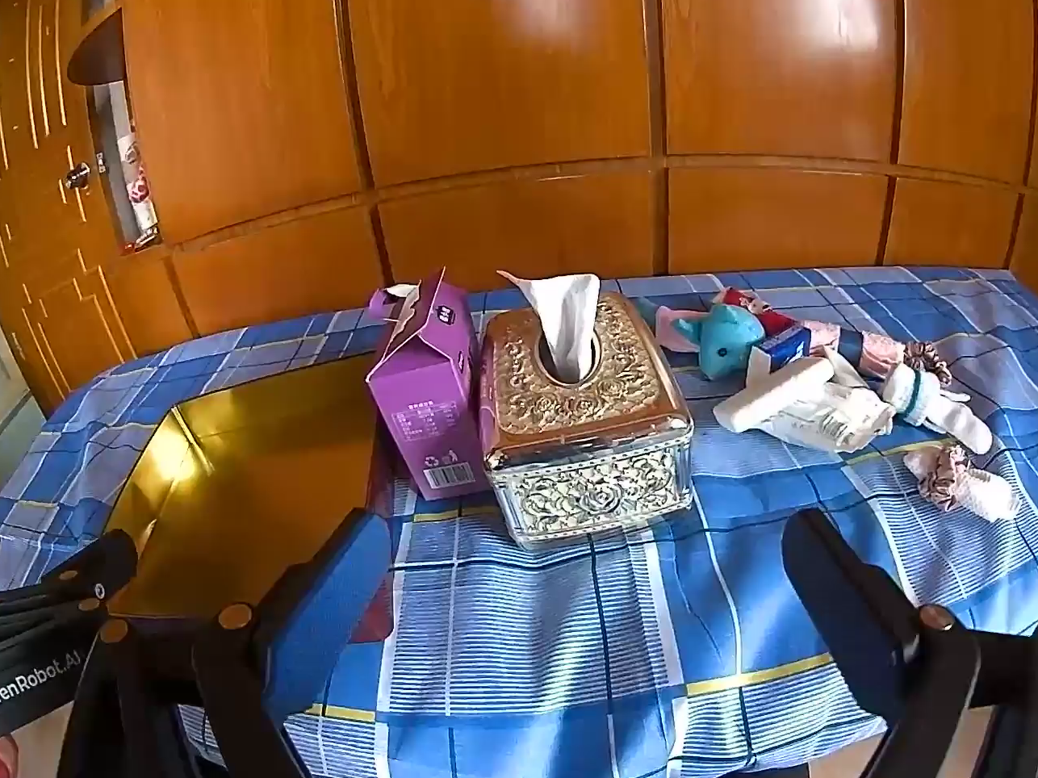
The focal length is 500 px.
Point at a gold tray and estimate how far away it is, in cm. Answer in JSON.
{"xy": [249, 474], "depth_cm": 38.8}
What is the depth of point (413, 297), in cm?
34.0
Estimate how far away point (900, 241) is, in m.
0.694
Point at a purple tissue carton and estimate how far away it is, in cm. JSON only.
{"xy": [424, 390], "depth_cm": 30.3}
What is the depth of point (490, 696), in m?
0.227
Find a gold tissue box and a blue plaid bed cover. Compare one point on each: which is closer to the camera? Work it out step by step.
Gold tissue box: at (589, 456), depth ≈ 26.4 cm
Blue plaid bed cover: at (657, 660), depth ≈ 23.6 cm
Comparison: 23.6 < 26.4
Closer to the camera: blue plaid bed cover
